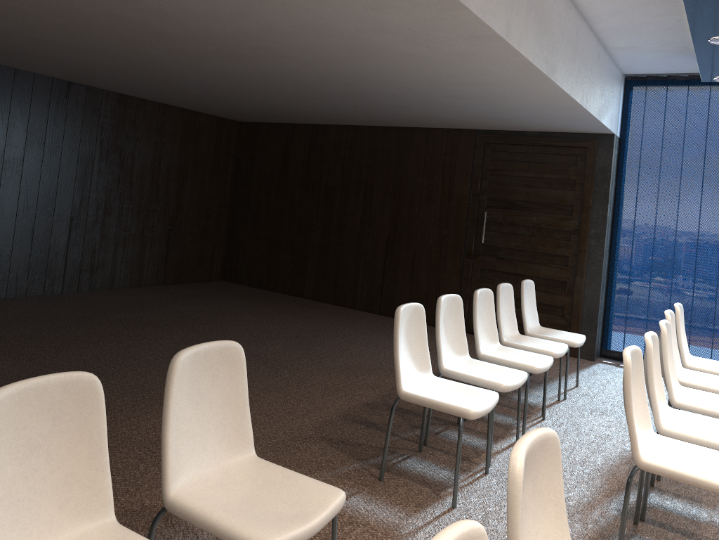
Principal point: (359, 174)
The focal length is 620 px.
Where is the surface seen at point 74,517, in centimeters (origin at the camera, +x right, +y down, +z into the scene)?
(-79, 94, 170)

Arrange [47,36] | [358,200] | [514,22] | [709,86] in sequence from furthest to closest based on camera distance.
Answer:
[358,200] → [709,86] → [47,36] → [514,22]

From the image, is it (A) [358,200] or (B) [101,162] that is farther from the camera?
(A) [358,200]

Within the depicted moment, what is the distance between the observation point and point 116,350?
16.8 ft

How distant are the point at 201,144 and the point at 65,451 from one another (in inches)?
292

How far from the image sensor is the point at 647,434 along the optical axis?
2.97 metres

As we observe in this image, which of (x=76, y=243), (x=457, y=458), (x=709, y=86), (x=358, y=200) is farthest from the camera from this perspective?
(x=358, y=200)

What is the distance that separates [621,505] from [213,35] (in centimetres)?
371

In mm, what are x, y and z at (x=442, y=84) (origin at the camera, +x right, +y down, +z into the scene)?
(669, -735, 4988)

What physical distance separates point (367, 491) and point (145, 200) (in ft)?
19.4

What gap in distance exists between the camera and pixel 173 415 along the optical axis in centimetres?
201

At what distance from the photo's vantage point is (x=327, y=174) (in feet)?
28.2

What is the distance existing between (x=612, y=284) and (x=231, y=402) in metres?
5.55

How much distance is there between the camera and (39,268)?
6.95 metres

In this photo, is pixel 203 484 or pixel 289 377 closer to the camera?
pixel 203 484

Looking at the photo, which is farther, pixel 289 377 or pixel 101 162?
pixel 101 162

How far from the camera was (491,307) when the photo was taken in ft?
15.4

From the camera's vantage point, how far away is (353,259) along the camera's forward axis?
8251 mm

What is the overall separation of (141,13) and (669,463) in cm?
368

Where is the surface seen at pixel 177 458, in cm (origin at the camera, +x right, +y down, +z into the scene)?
(-59, 93, 201)

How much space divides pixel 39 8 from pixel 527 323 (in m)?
4.55

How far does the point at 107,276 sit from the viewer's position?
25.3 feet

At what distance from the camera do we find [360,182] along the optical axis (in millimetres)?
8296
